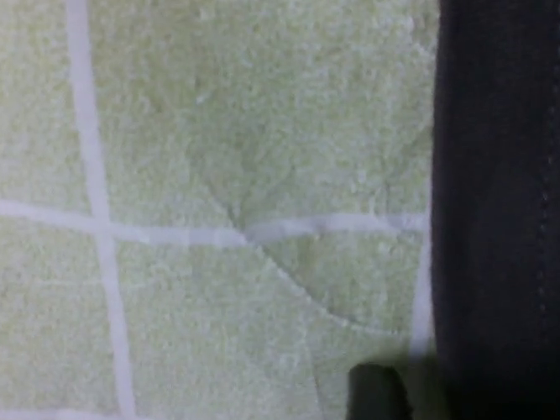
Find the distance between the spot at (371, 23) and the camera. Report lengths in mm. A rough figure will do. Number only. 99
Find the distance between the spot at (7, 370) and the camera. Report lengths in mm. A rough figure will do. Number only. 123
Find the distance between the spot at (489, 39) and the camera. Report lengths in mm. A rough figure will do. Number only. 96
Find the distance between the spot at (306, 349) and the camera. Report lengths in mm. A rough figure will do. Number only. 118
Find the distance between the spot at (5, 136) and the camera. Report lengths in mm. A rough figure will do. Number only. 105
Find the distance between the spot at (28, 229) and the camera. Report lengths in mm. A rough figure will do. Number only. 112
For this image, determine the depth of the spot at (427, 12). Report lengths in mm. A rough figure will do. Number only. 98
